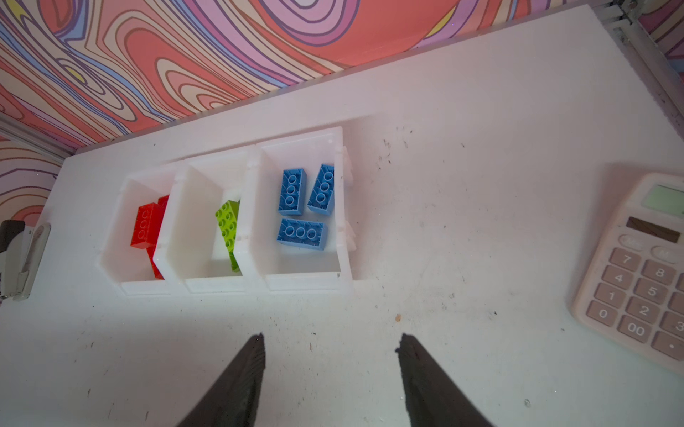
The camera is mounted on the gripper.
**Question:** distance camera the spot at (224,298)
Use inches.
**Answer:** roughly 13.7 in

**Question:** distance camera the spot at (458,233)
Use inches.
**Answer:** roughly 11.3 in

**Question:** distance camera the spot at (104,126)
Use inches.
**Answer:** roughly 23.3 in

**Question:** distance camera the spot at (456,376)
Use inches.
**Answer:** roughly 9.5 in

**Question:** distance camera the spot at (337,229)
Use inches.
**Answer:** roughly 9.8 in

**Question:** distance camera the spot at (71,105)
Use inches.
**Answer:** roughly 21.1 in

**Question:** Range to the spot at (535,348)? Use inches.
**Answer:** roughly 9.1 in

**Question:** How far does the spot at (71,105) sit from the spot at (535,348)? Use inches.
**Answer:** roughly 35.5 in

